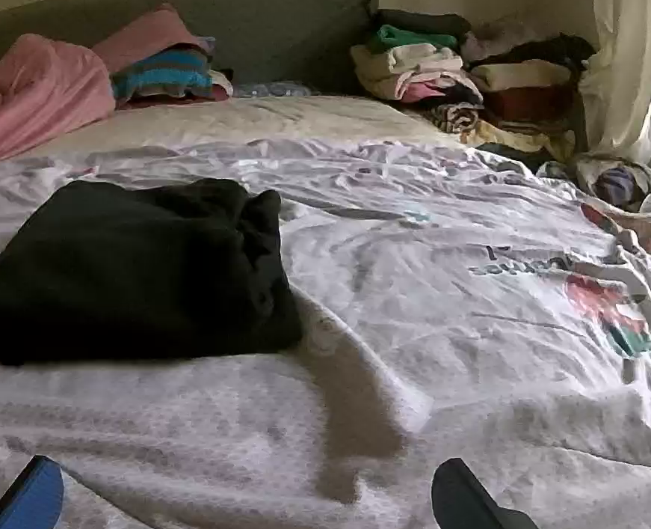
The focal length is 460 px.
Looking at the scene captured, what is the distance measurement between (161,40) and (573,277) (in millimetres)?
1733

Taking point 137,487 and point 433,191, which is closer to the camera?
point 137,487

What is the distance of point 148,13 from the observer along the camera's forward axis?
5.719 feet

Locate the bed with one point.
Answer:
[513, 384]

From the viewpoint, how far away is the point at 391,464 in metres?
0.185

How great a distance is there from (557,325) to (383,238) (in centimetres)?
18.1

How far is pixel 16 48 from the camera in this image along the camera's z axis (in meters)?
1.214

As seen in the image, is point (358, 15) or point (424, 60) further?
point (358, 15)

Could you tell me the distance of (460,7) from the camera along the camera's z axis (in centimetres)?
220.0

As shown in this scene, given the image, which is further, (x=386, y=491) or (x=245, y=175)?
(x=245, y=175)

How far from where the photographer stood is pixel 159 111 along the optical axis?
1.412 meters

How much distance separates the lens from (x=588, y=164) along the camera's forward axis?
58.74 inches

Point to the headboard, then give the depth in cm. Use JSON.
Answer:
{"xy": [252, 17], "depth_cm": 187.2}

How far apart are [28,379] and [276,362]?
0.470ft

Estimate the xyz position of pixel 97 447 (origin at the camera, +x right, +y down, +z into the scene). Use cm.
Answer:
(-9.8, 7.8, 17.1)

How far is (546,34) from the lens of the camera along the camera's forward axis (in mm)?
1713

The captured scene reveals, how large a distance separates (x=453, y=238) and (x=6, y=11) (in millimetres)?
2397

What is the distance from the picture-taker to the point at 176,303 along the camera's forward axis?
0.242m

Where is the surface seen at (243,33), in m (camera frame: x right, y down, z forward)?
(-0.324, -1.059, 1.876)
